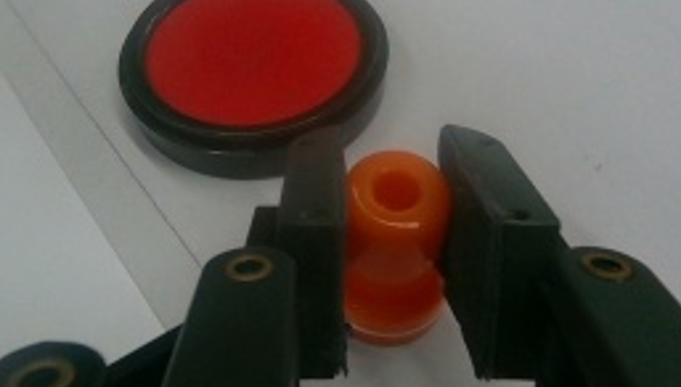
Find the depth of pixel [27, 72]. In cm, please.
15.9 cm
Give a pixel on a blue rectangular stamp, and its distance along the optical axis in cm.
can't see any blue rectangular stamp
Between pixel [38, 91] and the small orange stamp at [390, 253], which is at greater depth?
pixel [38, 91]
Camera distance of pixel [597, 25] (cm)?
16.5 cm
